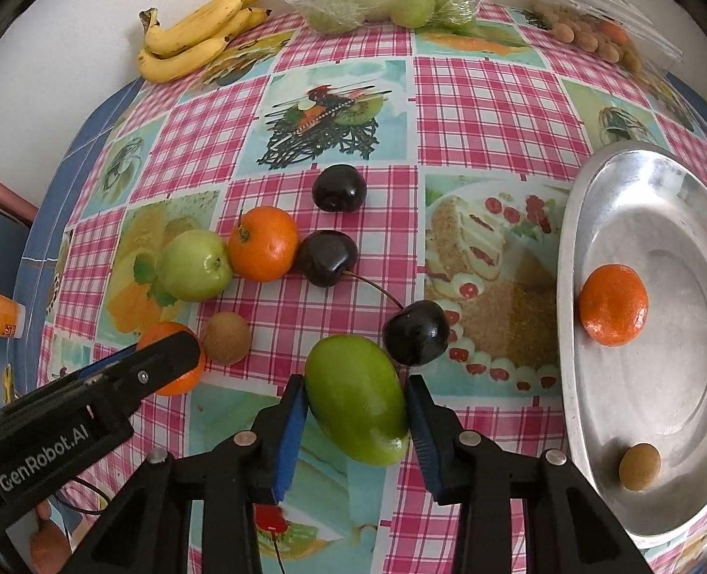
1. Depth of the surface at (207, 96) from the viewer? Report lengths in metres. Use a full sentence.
The surface at (207, 96) has a depth from the camera of 0.223 metres.
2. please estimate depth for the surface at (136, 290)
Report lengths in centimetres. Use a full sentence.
Measured from the camera, the surface at (136, 290) is 17.3 centimetres away.
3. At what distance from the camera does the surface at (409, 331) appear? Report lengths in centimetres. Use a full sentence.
Measured from the camera, the surface at (409, 331) is 10.8 centimetres away.
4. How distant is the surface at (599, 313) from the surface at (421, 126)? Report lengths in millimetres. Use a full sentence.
The vector from the surface at (421, 126) to the surface at (599, 313) has a length of 142 millimetres.
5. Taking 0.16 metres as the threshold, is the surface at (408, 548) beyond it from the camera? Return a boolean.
False
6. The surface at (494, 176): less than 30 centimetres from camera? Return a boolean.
True
